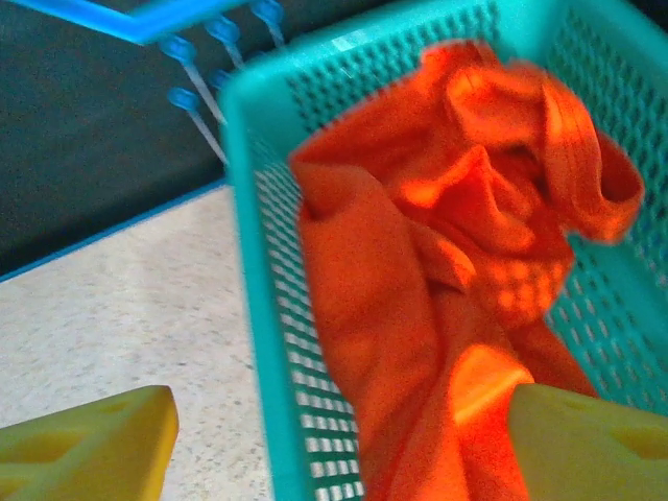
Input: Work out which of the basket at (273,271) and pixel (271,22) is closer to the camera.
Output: the basket at (273,271)
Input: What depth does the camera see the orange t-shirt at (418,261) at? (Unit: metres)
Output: 0.207m
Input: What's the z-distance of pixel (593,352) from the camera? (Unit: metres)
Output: 0.255m
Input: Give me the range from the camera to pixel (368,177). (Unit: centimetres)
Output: 23.5cm
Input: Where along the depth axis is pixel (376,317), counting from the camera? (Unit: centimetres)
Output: 20.1cm
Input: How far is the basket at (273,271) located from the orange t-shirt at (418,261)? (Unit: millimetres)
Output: 77mm
